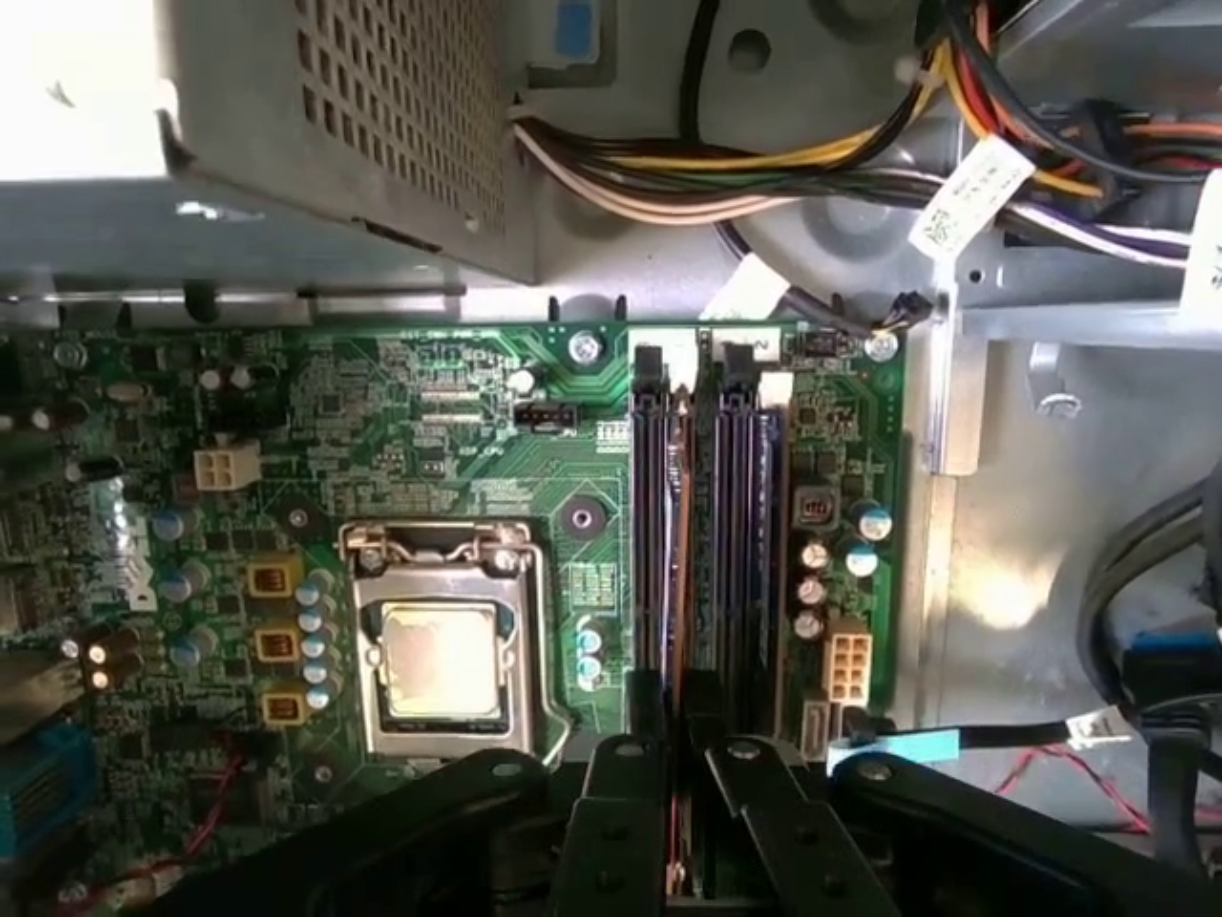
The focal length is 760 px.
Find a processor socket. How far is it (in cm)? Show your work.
Location: (447, 593)
Opposite edges: (357, 646), (541, 627)
Apparent size = sqrt((541 - 357)**2 + (646 - 627)**2) = 185 px
Real size ~ 4.9 cm
Depth = focal length * real size / apparent size = 760 * 4.9 / 185 = 20.1 cm
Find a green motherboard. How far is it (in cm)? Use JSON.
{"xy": [214, 486], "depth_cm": 18.6}
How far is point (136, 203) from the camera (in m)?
0.06
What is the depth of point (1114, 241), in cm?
16.1
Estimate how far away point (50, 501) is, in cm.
20.1
